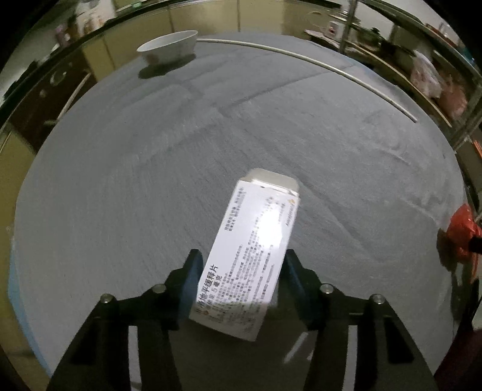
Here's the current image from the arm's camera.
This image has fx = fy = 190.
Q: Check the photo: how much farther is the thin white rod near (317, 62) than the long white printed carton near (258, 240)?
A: Approximately 13.7 centimetres.
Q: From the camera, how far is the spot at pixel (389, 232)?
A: About 12.9 centimetres from the camera.
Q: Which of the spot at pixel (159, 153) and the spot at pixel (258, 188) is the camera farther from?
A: The spot at pixel (159, 153) lies farther out.
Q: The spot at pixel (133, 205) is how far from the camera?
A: The spot at pixel (133, 205) sits about 14.2 centimetres away.
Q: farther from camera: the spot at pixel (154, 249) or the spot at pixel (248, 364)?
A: The spot at pixel (154, 249) is further.
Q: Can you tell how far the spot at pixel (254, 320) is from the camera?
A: That's 9.3 centimetres.
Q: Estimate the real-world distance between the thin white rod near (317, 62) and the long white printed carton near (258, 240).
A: Estimated: 35.3 centimetres.
